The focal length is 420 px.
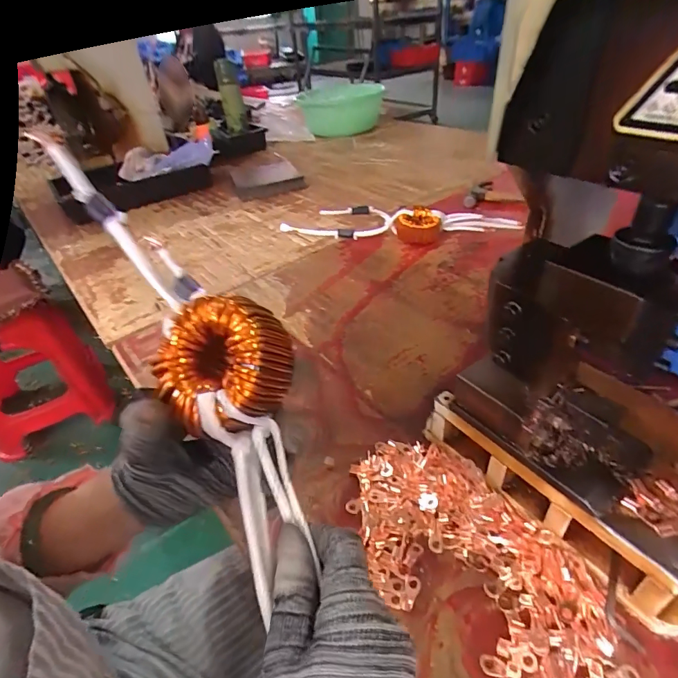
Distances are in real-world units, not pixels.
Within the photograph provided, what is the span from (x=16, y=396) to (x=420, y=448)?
1658 mm

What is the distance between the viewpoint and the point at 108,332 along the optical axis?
2.034ft

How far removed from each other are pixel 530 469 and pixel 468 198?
629 mm

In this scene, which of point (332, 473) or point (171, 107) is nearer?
point (332, 473)

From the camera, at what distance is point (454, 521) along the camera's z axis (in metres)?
0.361

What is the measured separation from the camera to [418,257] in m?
0.715

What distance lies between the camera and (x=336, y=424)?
0.455m

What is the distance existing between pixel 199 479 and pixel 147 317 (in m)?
0.424

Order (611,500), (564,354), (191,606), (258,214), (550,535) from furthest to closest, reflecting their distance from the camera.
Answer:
(258,214), (191,606), (550,535), (611,500), (564,354)

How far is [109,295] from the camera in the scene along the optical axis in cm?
71.9

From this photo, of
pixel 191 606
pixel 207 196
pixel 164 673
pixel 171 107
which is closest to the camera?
pixel 164 673

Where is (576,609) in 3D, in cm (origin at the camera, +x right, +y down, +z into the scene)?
(16.9, 19.2, 30.1)

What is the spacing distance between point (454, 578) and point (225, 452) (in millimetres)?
204

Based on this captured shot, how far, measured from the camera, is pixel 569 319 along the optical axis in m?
0.252

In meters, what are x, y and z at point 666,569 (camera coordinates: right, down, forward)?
(0.209, 0.147, 0.270)

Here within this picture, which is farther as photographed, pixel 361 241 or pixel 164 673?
pixel 361 241

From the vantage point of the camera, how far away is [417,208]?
75.1 centimetres

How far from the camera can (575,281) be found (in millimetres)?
236

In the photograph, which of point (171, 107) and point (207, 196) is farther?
point (171, 107)

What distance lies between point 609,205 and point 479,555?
12.90 inches

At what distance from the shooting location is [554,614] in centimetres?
30.3

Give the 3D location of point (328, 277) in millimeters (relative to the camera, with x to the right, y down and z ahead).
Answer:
(-16, -100, 683)

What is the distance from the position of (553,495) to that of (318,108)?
157.9 centimetres
